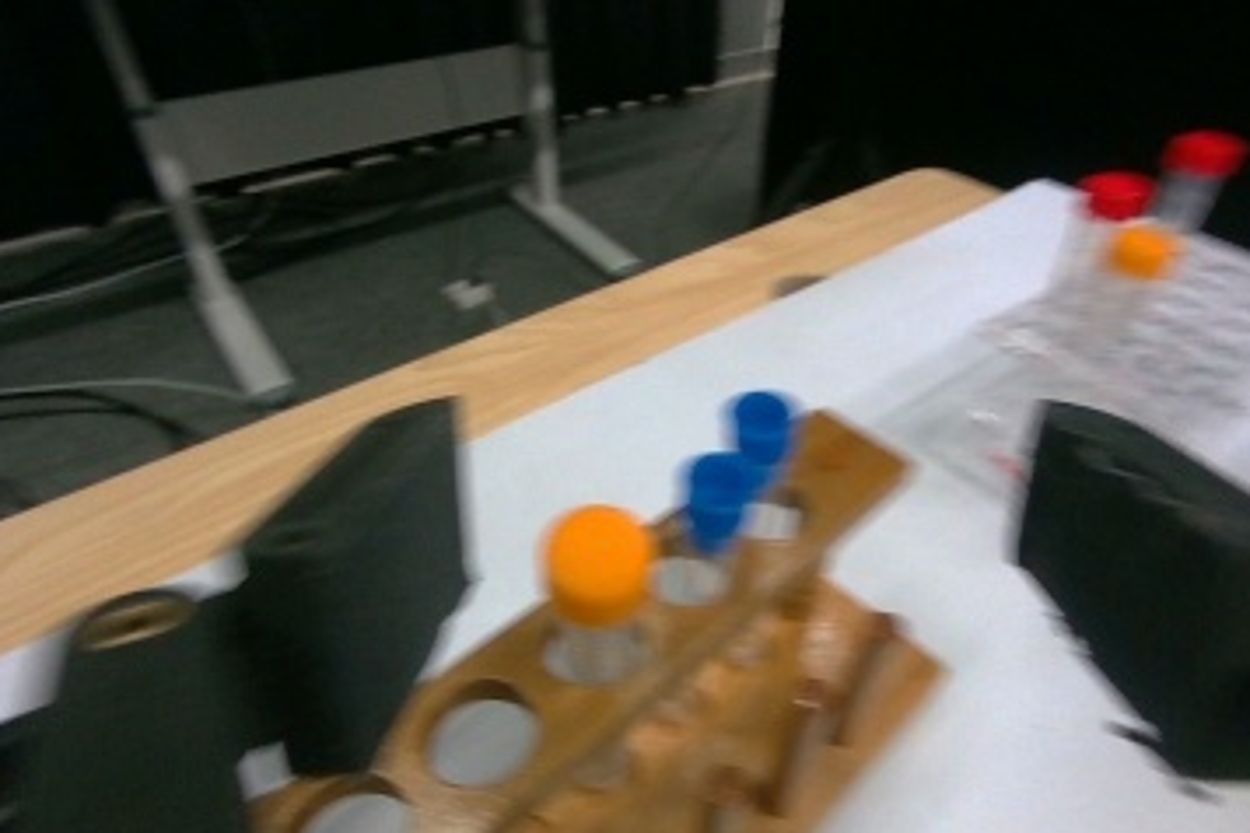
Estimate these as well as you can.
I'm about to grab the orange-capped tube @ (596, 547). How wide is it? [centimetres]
1.7 centimetres
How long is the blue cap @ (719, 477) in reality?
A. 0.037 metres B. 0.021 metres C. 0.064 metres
B.
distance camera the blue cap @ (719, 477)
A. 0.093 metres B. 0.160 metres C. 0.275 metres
B.
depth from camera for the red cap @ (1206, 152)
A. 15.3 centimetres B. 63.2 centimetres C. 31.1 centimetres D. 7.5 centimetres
C.
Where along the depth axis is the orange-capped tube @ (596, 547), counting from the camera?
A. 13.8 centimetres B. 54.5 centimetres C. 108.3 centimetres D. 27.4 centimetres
A.
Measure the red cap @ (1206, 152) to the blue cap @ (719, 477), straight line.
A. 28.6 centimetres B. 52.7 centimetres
A.
